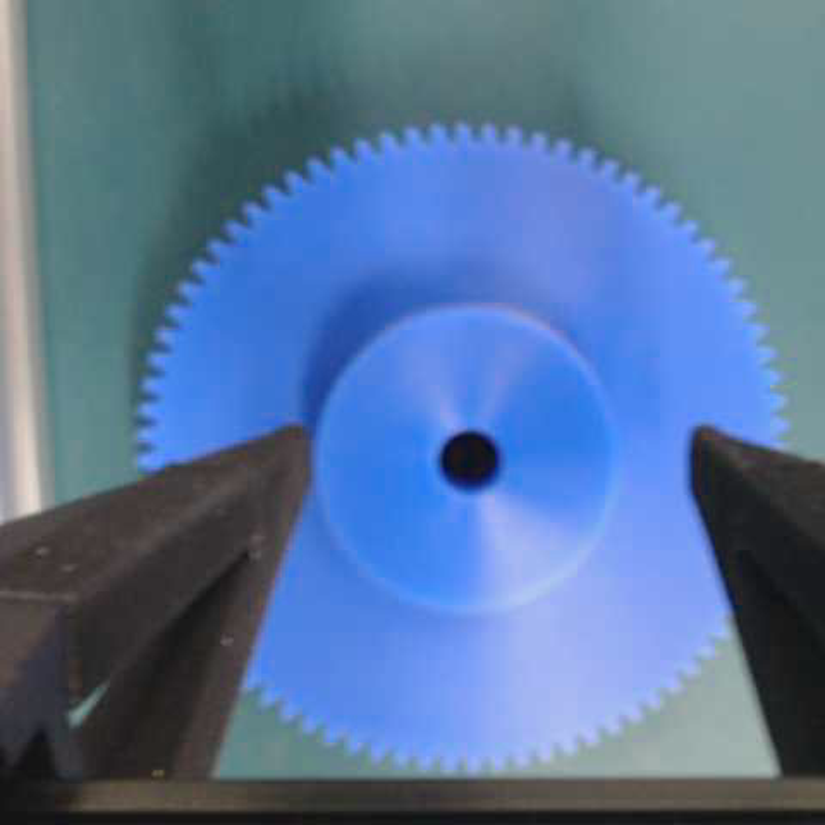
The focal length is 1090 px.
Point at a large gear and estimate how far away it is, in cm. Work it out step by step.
Position in the image: (468, 458)
Endpoints: (331, 157), (618, 726)
Size in the image = √((618 − 331)² + (726 − 157)²) = 637 px
Real size ≈ 10.4 cm
Distance = focal length × real size / size in the image = 1090 × 10.4 / 637 = 17.8 cm
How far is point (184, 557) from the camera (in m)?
0.12
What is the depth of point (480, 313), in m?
0.17
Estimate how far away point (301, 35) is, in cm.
17.9
